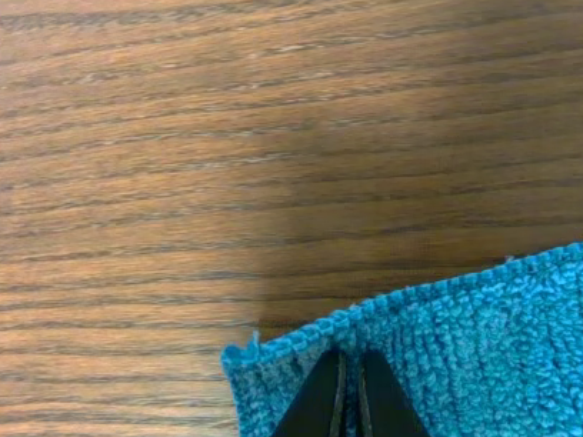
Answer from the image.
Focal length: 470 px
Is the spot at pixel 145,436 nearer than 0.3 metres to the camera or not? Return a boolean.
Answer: true
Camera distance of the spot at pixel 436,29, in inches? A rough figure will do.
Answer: ~4 inches
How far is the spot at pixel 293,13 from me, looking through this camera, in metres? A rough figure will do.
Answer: ~0.10 metres
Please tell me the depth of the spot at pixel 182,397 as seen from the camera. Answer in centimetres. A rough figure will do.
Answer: ~11 centimetres
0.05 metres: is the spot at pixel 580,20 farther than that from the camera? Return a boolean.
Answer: true
